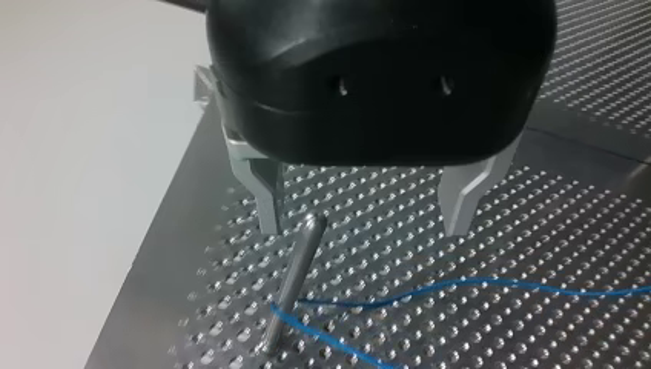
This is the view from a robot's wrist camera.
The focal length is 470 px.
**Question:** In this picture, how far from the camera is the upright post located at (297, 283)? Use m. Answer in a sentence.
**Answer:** The distance from the camera to the upright post located at (297, 283) is 0.251 meters.

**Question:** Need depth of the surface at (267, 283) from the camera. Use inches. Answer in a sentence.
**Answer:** From where the picture was taken, the surface at (267, 283) is about 14.2 inches away.

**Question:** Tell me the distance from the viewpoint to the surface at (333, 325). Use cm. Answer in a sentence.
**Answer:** The distance between the lens and the surface at (333, 325) is 35.4 centimeters.

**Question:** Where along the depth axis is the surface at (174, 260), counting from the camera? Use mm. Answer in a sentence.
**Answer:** The surface at (174, 260) has a depth from the camera of 353 millimeters.

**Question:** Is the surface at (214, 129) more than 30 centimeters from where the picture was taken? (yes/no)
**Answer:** Yes.

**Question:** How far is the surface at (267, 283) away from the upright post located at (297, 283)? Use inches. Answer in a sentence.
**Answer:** The Euclidean distance from the surface at (267, 283) to the upright post located at (297, 283) measures 4.5 inches.

